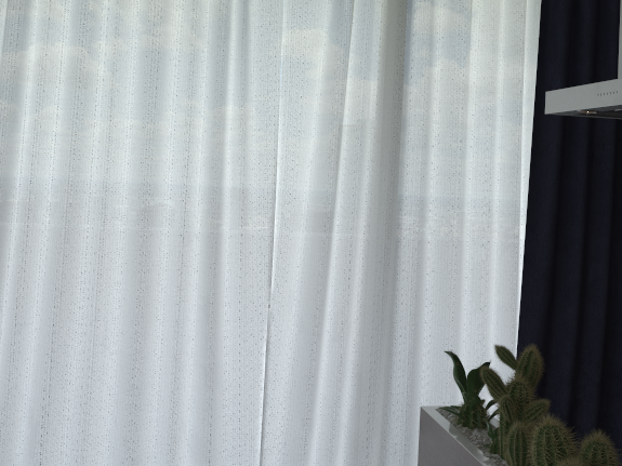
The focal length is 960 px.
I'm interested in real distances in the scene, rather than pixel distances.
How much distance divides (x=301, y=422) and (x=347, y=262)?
574 mm

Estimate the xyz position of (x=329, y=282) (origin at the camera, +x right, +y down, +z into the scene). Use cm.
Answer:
(7, 18, 349)

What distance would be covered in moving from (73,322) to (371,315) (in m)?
1.02

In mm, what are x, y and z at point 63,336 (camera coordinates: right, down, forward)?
(-818, 337, 3322)

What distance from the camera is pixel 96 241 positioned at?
3.32 m

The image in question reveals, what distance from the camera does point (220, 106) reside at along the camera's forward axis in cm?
331

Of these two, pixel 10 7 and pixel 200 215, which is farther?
pixel 200 215

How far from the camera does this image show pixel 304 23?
337 cm

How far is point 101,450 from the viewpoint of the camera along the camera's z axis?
11.2 feet

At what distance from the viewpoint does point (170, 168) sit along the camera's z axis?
339 centimetres

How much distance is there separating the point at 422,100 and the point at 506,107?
336mm

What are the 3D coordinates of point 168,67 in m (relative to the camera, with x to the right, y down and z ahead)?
(-0.50, -0.58, 3.35)

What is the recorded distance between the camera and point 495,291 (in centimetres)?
359

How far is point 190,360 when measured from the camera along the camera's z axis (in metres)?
3.44

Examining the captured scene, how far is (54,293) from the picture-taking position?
3286 mm

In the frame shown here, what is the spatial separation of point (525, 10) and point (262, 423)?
1.77m

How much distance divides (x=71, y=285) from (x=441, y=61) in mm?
1531

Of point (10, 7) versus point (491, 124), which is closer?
point (10, 7)

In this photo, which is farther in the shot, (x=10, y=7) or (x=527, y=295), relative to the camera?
(x=527, y=295)

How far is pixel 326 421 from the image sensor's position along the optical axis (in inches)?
138

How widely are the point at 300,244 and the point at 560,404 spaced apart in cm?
113
